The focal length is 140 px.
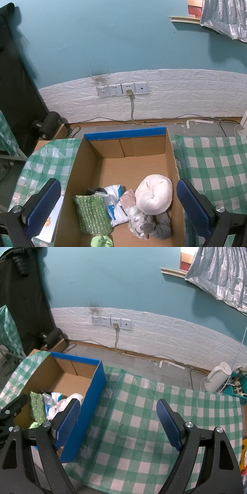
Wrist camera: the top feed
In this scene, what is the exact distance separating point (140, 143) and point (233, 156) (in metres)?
0.317

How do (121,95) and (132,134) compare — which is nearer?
(132,134)

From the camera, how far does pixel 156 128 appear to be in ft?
1.105

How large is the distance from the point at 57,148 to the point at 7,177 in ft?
3.051

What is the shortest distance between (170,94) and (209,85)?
0.284m

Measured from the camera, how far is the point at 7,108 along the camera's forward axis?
66.9 cm

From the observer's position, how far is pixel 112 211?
261 mm

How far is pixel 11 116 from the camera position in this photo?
0.706 m

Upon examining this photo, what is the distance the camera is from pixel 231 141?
0.372 metres

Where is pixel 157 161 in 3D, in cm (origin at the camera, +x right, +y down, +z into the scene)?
(9.9, 10.7, 38.9)

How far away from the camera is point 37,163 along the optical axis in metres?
0.443

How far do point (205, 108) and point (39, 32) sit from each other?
1230 millimetres

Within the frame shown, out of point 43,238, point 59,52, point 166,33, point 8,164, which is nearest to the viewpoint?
point 43,238

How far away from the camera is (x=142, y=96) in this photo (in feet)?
3.013

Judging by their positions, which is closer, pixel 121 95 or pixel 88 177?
pixel 88 177

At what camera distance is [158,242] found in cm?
21.9

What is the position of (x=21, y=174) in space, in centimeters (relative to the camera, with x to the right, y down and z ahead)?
(-38.6, 18.1, 40.3)

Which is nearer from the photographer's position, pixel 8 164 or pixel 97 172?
pixel 97 172

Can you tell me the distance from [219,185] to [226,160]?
94mm

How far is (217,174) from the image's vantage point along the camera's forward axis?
12.43 inches

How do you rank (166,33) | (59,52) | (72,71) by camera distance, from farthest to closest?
(72,71) → (59,52) → (166,33)

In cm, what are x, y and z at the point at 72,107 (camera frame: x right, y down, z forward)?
(-39.6, -13.0, 104.8)

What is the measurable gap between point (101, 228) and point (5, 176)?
1213 millimetres
